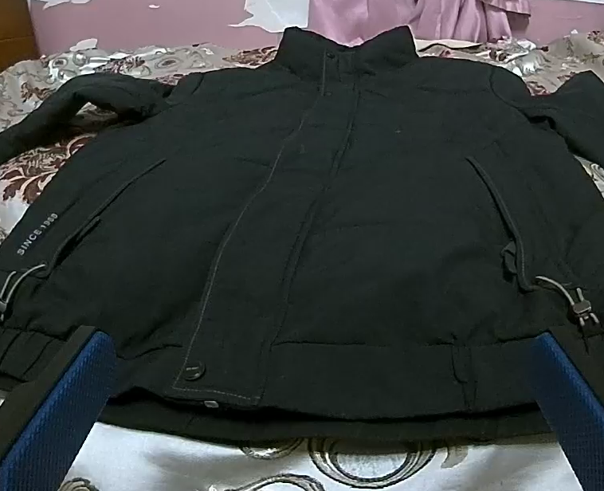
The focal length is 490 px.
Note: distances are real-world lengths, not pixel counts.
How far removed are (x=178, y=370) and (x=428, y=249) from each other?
16.9 cm

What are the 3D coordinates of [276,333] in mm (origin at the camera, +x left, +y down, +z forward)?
(14, 48, 267)

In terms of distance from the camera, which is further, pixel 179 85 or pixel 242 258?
pixel 179 85

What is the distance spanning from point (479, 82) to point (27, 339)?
60.3 cm

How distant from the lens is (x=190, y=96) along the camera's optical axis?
634 mm

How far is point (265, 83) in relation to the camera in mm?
668

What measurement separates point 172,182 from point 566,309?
30.5 cm

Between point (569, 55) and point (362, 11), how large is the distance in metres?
0.644

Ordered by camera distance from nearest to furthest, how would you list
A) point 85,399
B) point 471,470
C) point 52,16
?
point 85,399
point 471,470
point 52,16

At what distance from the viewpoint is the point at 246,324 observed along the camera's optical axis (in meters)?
0.274

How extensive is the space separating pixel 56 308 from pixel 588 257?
0.355m

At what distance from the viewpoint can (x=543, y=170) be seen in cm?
38.3

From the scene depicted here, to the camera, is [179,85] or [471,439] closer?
[471,439]

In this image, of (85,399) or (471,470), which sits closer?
(85,399)

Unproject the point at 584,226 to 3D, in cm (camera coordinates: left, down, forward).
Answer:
(-20.2, -0.9, 31.0)

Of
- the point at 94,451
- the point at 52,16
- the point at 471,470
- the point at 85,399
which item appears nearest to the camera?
the point at 85,399

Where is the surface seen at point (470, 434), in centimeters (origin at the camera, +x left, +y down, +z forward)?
(-8.2, 9.6, 22.3)

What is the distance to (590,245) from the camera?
0.292 m

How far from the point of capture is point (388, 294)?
0.277 meters

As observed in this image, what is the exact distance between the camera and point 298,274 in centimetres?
29.9

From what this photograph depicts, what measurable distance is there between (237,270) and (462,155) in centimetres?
23.3

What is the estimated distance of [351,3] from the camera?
1.362m

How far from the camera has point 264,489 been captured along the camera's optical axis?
9.69 inches
